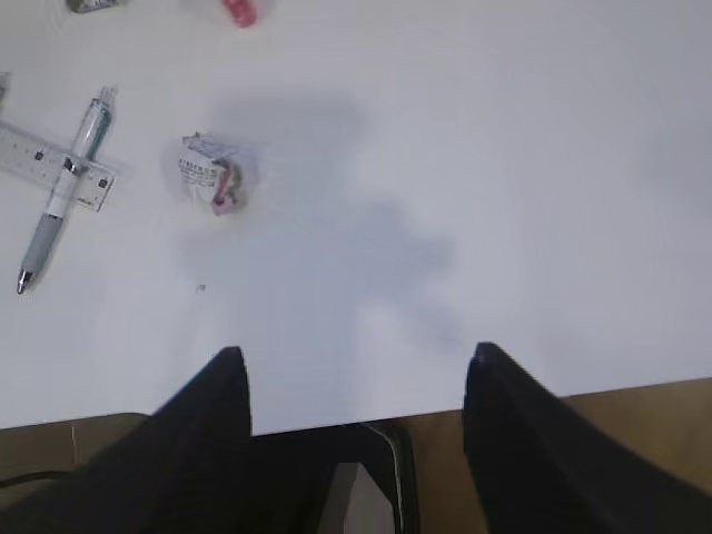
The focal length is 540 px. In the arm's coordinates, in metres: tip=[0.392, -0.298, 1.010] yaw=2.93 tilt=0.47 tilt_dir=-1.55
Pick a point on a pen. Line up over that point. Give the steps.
Pen: at (97, 117)
Spot straight below the gripper: (387, 294)
Error right in the picture ≈ -0.194 m
Error up in the picture ≈ 0.119 m
Picture right, in the arm's axes = (cos(yaw), sin(yaw)) = (cos(2.93), sin(2.93)) = (-0.978, 0.210)
Picture up, in the arm's axes = (-sin(yaw), cos(yaw)) = (-0.210, -0.978)
Move = error right × picture right + error up × picture up = -0.194 × (-0.978, 0.210) + 0.119 × (-0.210, -0.978) = (0.165, -0.157) m
Target = tip + move = (0.392, -0.298) + (0.165, -0.157) = (0.557, -0.455) m
Length of the move = √(0.165² + (-0.157)²) = 0.228 m
Lined up before moving (within 0.02 m)? 0.228 ≥ 0.02, so no
